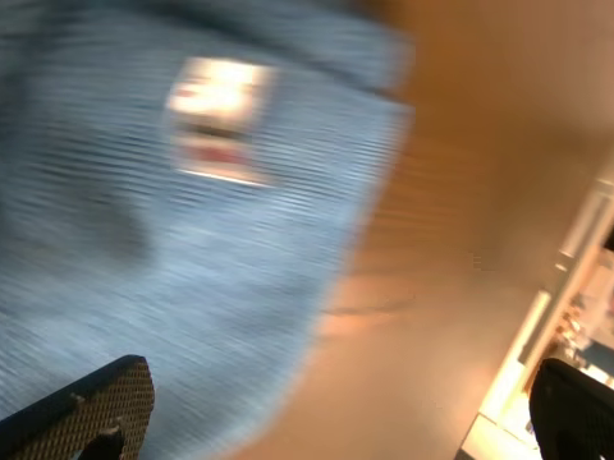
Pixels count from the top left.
the surface at [129, 64] distance to camera (millimeters):
113
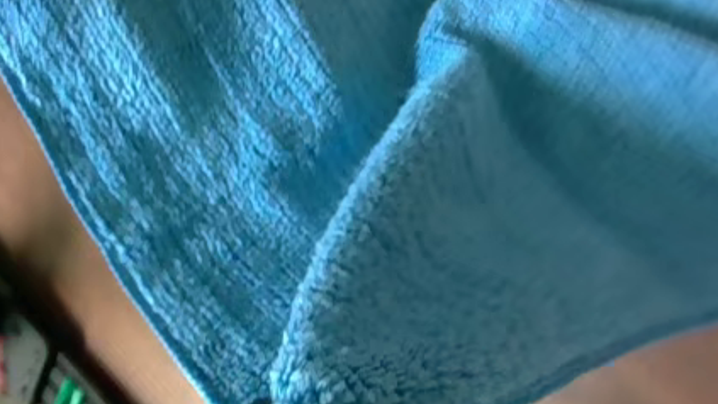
the surface at [681, 396] distance to camera (millimeters):
241
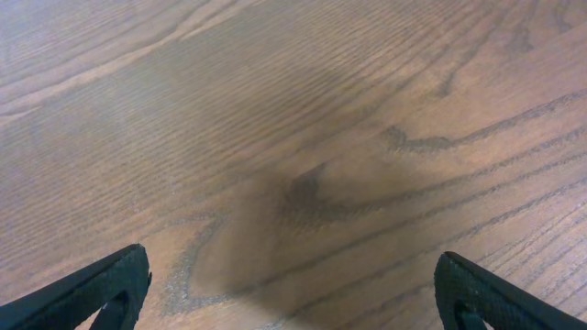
the surface at [510, 225] distance to camera (millimeters):
167
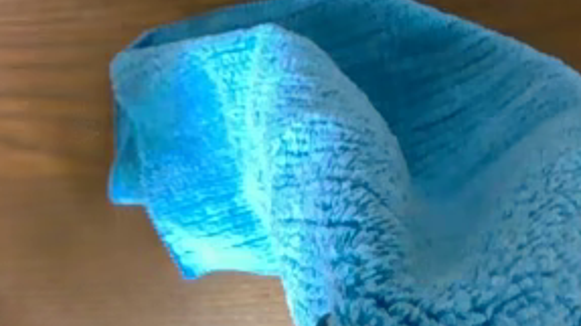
the surface at [5, 90] distance to camera (millimeters):
377
